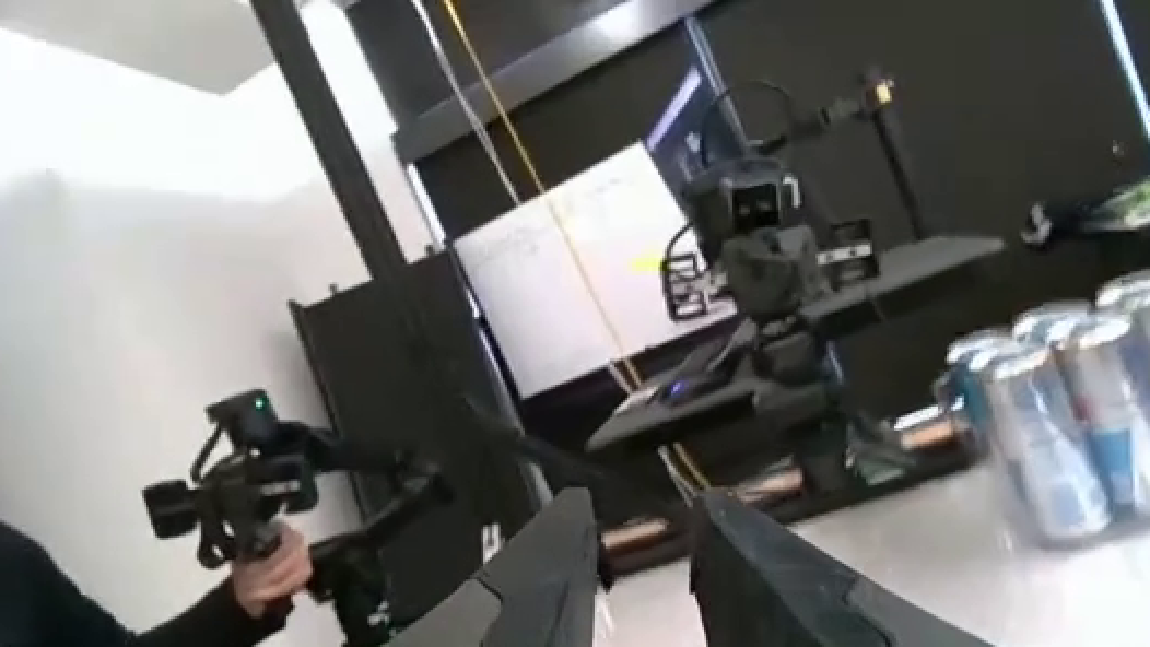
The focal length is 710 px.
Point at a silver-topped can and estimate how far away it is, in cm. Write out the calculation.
Pixel: (1039, 446)
Edges: (1005, 351), (1074, 538)
Apparent size = sqrt((1074 - 1005)^2 + (538 - 351)^2) = 199 px
Real size: about 13.8 cm
Distance = focal length * real size / apparent size = 710 * 13.8 / 199 = 49.2 cm
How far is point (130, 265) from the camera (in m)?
2.940
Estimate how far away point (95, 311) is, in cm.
278.4
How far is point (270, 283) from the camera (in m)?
3.608
